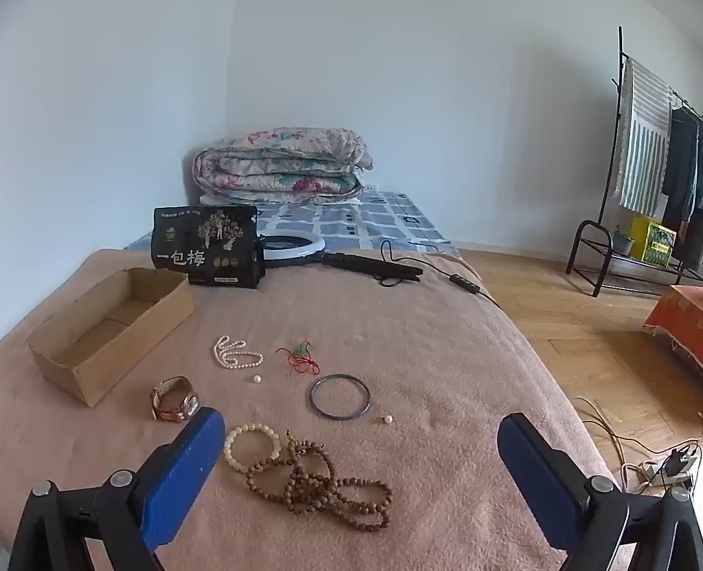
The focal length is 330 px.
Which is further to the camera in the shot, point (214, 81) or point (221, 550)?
point (214, 81)

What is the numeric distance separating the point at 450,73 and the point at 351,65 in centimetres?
54.2

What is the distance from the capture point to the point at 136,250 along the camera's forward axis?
2.445 feet

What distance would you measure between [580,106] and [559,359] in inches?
67.51

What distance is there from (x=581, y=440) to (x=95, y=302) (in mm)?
752

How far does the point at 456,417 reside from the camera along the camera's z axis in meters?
0.341

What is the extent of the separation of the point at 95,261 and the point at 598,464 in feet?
3.509

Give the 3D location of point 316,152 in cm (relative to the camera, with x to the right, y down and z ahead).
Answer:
(-13.8, -52.6, 123.0)

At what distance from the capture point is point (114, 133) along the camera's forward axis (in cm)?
70.4

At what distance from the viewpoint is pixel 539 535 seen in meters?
0.196

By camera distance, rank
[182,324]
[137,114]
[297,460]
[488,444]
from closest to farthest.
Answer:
[297,460]
[488,444]
[182,324]
[137,114]

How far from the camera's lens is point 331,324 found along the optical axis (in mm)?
503

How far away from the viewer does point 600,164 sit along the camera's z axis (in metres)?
1.691

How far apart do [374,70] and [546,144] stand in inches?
44.55

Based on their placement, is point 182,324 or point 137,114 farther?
point 137,114

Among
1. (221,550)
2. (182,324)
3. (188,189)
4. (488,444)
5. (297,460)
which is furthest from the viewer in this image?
(188,189)

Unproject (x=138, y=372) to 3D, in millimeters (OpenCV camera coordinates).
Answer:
(-284, 109, 361)

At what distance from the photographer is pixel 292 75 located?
58.86 inches

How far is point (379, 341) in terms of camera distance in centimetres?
46.9

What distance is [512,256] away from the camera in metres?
1.967

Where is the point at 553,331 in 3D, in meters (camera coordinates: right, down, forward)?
(0.827, 0.173, 1.162)

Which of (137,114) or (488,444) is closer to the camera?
(488,444)

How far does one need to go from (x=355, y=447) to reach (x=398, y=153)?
5.550 feet
